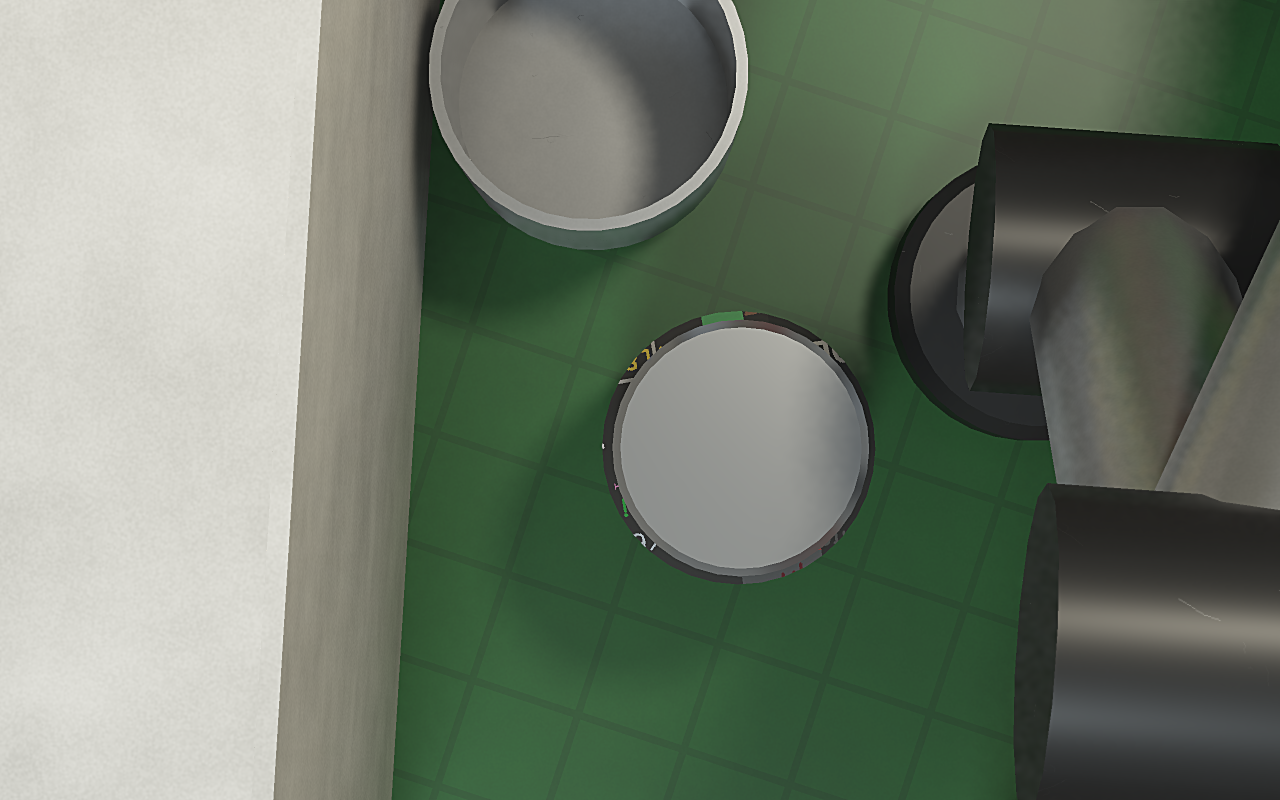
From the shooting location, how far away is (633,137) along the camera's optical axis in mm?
954

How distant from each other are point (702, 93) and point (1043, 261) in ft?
0.78

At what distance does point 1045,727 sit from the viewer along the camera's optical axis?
585mm

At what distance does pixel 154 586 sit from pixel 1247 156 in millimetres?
269

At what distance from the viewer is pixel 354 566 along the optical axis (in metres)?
0.78

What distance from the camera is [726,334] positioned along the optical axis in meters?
0.85

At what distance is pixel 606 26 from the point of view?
954mm

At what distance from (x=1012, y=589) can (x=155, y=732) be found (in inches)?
15.01

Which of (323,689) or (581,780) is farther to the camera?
(581,780)

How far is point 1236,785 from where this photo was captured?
58.4 cm

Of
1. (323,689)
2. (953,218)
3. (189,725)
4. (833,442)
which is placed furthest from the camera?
(953,218)

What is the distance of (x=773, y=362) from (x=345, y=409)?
0.15m

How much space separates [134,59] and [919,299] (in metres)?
0.34

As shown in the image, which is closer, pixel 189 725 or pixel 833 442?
pixel 189 725

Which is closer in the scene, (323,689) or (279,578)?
(279,578)

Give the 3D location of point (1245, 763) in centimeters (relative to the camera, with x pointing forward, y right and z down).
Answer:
(58.2, 10.4, 6.2)

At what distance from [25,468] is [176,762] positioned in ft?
0.20

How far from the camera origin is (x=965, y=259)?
0.92 metres

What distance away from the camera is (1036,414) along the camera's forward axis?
922 millimetres

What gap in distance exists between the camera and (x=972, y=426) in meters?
0.94

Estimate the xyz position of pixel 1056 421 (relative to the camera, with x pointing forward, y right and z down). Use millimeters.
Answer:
(684, 84, 4)

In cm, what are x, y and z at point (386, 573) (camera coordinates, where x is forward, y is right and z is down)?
(88.4, -6.6, 4.5)

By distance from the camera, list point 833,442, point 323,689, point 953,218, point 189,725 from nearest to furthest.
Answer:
point 189,725 < point 323,689 < point 833,442 < point 953,218
